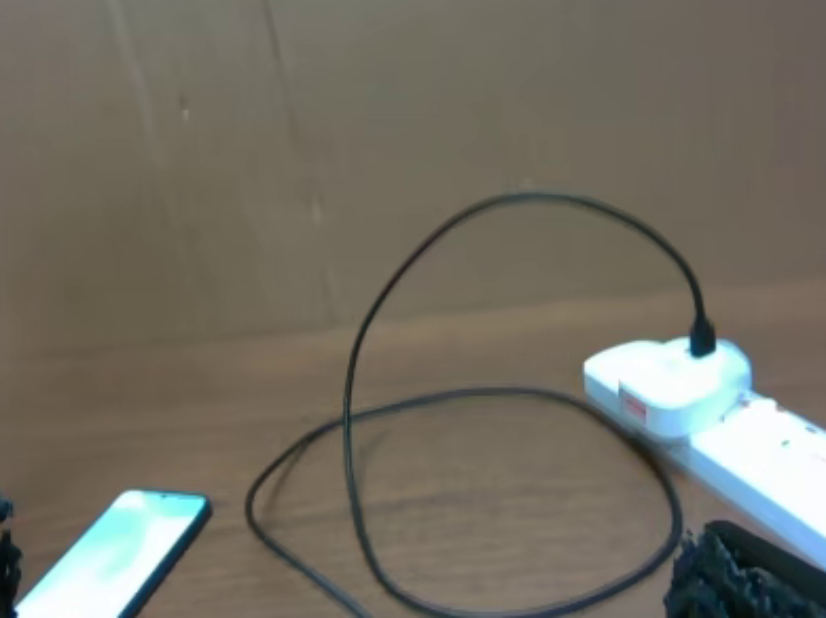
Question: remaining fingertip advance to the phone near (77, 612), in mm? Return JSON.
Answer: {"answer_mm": 198}

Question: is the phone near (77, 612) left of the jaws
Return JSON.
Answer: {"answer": true}

